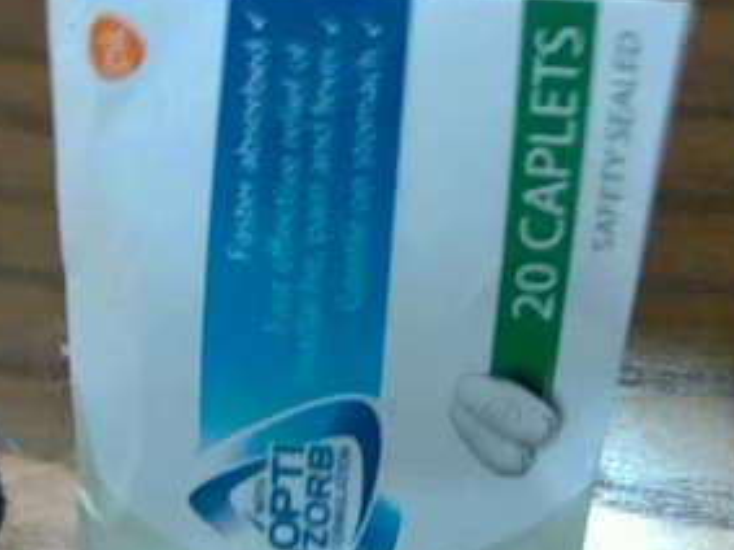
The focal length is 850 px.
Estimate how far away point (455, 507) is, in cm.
6.9
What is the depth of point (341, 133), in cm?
6.5
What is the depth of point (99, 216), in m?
0.07
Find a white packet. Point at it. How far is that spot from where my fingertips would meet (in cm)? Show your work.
Where the fingertips would meet: at (353, 458), depth ≈ 9.5 cm
White packet: at (359, 136), depth ≈ 6.5 cm
Forward = object depth − fingertip depth = 6.5 − 9.5 = -3.0 cm
Right of the fingertips ≈ 0.1 cm
Down from the fingertips ≈ -3.6 cm
Distance = √(forward² + right² + down²) = √((-3.0)² + 0.1² + (-3.6)²) = 4.7 cm
